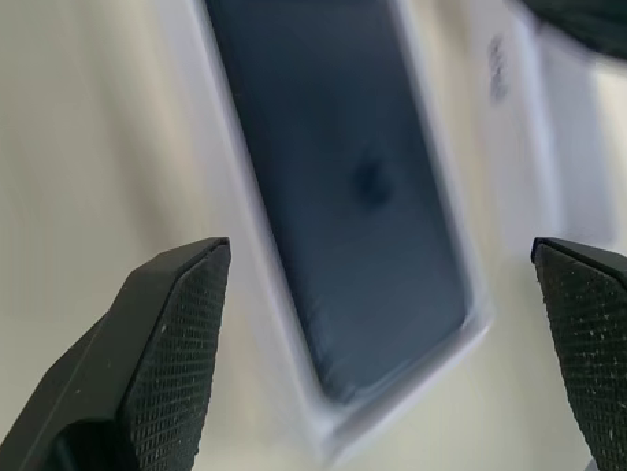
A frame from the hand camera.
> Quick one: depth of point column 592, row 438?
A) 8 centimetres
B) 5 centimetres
A
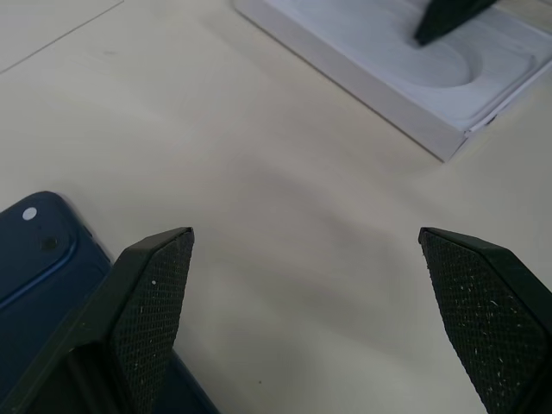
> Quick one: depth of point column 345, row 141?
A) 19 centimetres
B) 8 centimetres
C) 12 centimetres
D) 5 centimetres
A
